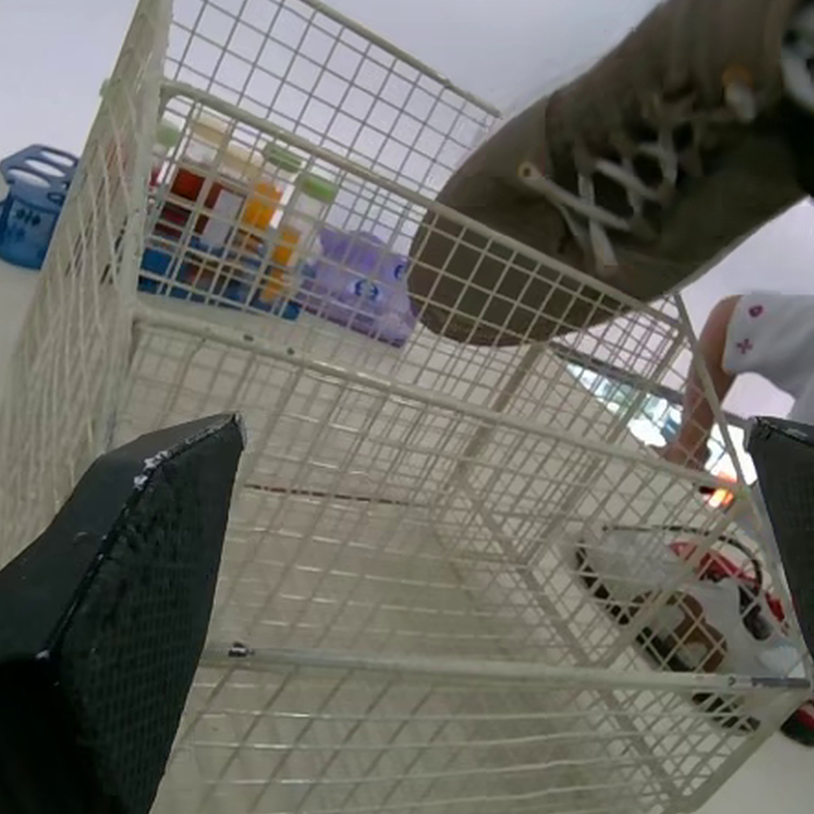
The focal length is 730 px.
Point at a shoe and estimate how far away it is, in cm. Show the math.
Location: (638, 172)
Edge pixels: (642, 23), (775, 215)
Apparent span = √((775 - 642)² + (215 - 23)²) = 234 px
Actual span ≈ 8.5 cm
Depth = focal length × actual span / apparent span = 730 × 8.5 / 234 = 26.5 cm
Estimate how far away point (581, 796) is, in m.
0.300
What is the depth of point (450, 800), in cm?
26.0
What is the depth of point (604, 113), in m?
0.258
